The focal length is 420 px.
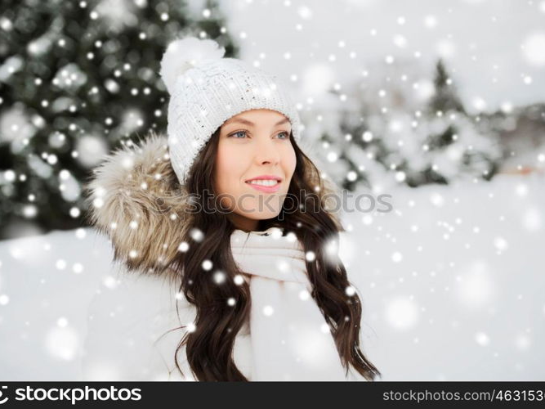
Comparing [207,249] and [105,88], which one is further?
[105,88]

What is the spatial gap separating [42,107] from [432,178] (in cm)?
572

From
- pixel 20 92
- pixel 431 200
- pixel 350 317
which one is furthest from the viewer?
pixel 431 200

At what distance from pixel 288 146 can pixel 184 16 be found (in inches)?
155

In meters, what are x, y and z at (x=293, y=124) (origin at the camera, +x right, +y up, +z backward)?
(0.09, 0.34, -1.78)

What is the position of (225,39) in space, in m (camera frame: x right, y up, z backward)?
(-0.55, 1.92, -4.88)

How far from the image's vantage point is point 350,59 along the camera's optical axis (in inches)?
224

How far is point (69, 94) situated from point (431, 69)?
4.99 metres

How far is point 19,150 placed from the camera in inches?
189

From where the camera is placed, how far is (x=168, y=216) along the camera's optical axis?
4.96ft

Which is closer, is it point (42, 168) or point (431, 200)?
point (42, 168)

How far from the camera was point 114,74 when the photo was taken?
4769mm

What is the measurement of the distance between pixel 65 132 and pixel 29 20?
1255mm

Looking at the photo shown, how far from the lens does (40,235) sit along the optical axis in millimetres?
5313

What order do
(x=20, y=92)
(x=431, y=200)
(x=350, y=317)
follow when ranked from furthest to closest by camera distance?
1. (x=431, y=200)
2. (x=20, y=92)
3. (x=350, y=317)

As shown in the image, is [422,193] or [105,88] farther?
[422,193]

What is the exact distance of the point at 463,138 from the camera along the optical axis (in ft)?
22.5

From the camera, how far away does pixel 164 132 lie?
16.0 feet

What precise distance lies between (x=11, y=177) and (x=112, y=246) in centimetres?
417

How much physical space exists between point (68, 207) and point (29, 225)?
527mm

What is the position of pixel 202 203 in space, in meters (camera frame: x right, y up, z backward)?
(-0.26, 0.00, -1.55)

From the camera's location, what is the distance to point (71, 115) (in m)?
4.84

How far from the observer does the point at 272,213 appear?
5.27 ft
